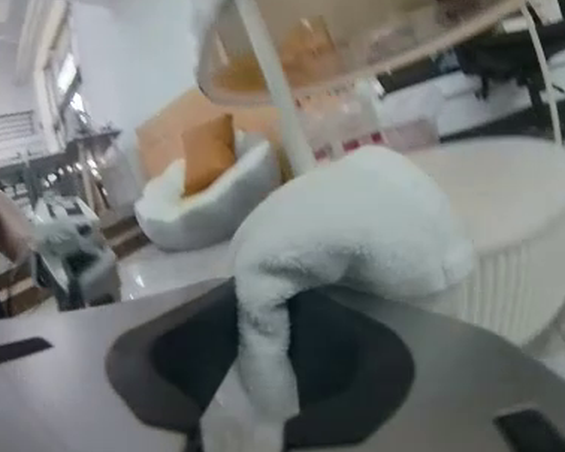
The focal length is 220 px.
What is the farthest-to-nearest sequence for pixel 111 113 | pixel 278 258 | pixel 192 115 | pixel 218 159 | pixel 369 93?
pixel 111 113 → pixel 192 115 → pixel 218 159 → pixel 369 93 → pixel 278 258

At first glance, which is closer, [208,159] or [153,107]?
[208,159]

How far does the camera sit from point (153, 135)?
5.879 feet

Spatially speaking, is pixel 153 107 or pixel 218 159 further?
pixel 153 107

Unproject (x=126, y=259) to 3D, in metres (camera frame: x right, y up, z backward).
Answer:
(-0.929, -0.245, -1.223)

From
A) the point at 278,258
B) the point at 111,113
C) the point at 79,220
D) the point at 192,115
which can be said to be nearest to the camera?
the point at 278,258

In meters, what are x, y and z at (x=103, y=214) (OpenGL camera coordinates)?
(-1.495, 0.020, -1.609)

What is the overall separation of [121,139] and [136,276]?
2.056m

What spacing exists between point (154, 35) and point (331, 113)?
188.1cm

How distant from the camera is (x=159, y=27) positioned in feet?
4.447

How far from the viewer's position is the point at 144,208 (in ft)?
3.543

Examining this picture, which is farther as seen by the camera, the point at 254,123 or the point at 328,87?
the point at 254,123

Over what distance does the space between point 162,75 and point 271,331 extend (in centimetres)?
227.1

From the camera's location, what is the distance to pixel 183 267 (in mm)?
905

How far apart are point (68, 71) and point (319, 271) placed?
18.477ft

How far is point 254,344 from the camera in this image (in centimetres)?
10.6

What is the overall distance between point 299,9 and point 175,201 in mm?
1197

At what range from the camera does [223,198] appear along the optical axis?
0.948 meters

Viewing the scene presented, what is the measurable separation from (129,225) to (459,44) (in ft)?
7.417

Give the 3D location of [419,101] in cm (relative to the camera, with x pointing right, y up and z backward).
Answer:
(54.2, 44.9, -71.6)

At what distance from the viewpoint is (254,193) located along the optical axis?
101.7cm

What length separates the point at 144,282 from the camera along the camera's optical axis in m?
0.846

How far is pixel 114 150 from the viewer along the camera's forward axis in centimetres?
214.8
